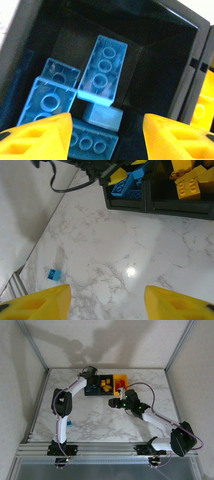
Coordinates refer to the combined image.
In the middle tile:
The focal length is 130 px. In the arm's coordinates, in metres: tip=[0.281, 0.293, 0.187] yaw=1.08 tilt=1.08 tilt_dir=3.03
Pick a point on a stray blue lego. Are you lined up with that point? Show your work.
Stray blue lego: at (53, 274)
Going straight down, the gripper lands at: (168, 306)
Gap right in the image: about -0.305 m
Gap up in the image: about 0.097 m
Image right, in the arm's axes = (cos(yaw), sin(yaw)) = (cos(1.08), sin(1.08)) = (0.471, 0.882)
Image up, in the arm's axes = (-sin(yaw), cos(yaw)) = (-0.882, 0.471)
Move = gap right * image right + gap up * image up = -0.305 * (0.471, 0.882) + 0.097 * (-0.882, 0.471) = (-0.229, -0.223) m
New position = tip + move = (0.281, 0.293) + (-0.229, -0.223) = (0.052, 0.070) m
Distance to move = sqrt((-0.229)^2 + (-0.223)^2) = 0.320 m
Lined up (within 0.02 m)? 0.320 >= 0.02, so no
